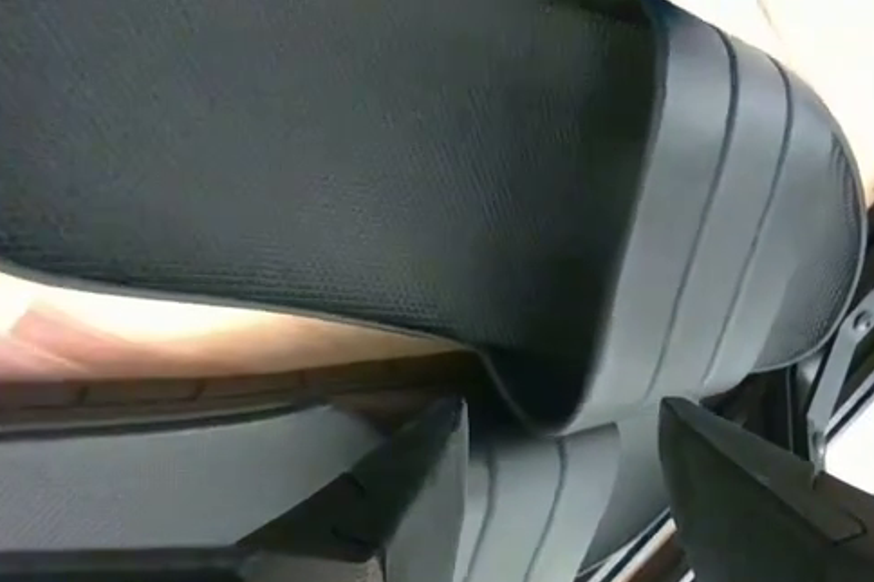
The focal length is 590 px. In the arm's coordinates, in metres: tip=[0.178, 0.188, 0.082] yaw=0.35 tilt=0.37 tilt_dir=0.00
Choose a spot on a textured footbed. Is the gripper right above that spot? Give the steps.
Textured footbed: at (378, 161)
Going straight down, the gripper lands at: (482, 286)
Gap right in the image ≈ -0.024 m
Gap up in the image ≈ 0.034 m
Image right, in the arm's axes = (cos(yaw), sin(yaw)) = (cos(0.35), sin(0.35)) = (0.939, 0.343)
Image up, in the arm's axes = (-sin(yaw), cos(yaw)) = (-0.343, 0.939)
Move = gap right × image right + gap up × image up = -0.024 × (0.939, 0.343) + 0.034 × (-0.343, 0.939) = (-0.034, 0.024) m
New position = tip + move = (0.178, 0.188) + (-0.034, 0.024) = (0.144, 0.212) m
Distance to move = √((-0.034)² + 0.024²) = 0.042 m
Lined up (within 0.02 m)? 0.042 ≥ 0.02, so no
